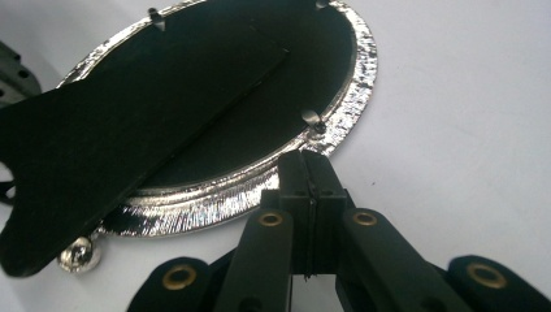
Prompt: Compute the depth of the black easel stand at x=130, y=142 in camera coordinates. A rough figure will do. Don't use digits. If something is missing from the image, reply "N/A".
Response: Ninety-seven millimetres.

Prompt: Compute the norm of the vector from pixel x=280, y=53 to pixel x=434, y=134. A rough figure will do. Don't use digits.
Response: Eighty-two millimetres.

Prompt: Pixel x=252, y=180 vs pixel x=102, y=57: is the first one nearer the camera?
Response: Yes.

